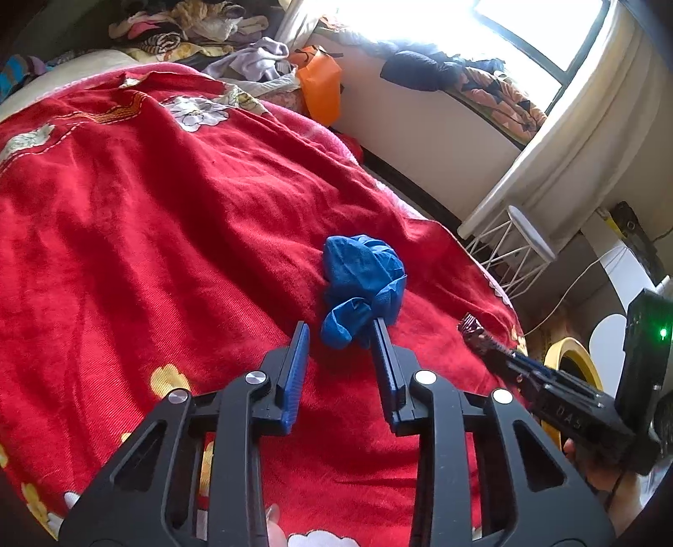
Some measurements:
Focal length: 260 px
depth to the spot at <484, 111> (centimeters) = 94.7
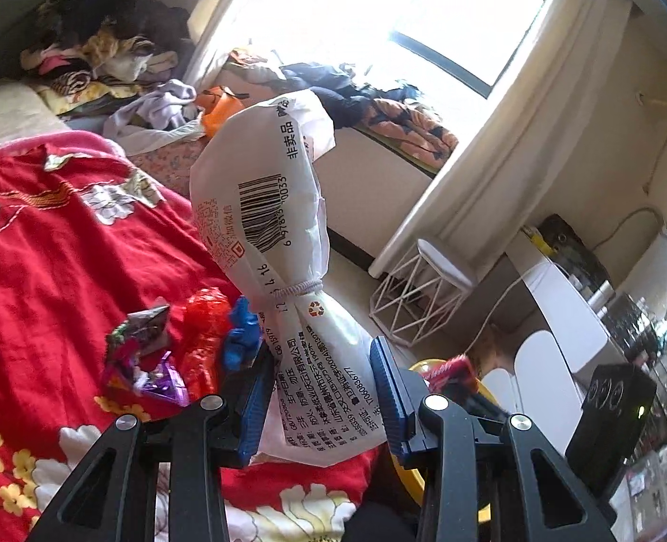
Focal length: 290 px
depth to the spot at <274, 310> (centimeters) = 10.3
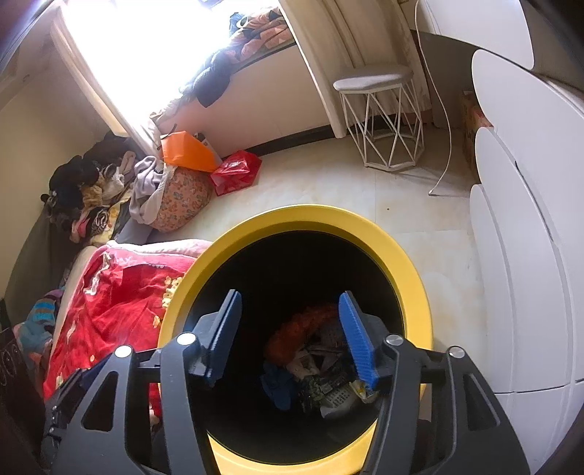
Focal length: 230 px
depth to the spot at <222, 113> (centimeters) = 128.7
